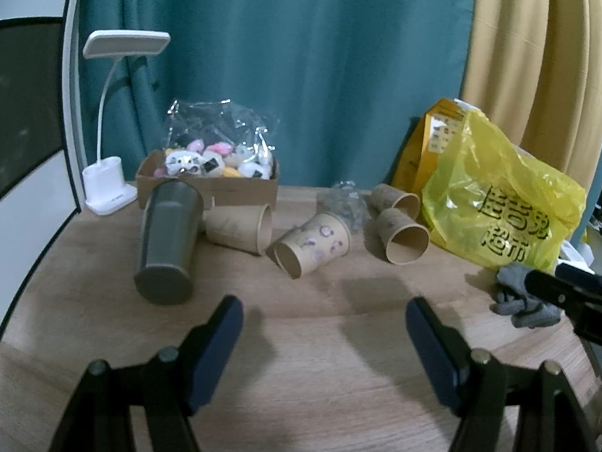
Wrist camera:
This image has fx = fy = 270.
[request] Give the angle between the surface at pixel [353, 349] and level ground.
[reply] 0 degrees
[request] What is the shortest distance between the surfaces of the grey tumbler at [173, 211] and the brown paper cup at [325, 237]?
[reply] 10.0 centimeters
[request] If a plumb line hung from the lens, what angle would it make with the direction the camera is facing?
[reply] 57 degrees
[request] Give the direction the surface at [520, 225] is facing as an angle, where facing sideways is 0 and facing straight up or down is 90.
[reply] 27 degrees
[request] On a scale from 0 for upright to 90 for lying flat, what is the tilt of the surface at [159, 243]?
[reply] 79 degrees
